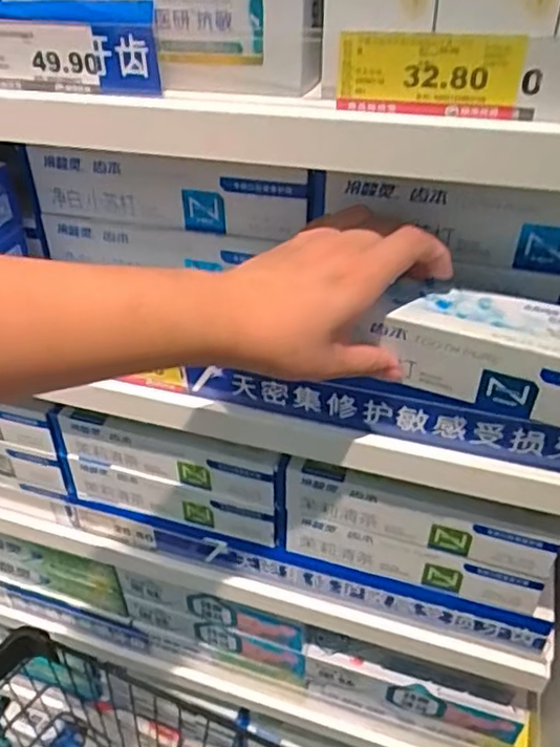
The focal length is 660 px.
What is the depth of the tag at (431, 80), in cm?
33.8
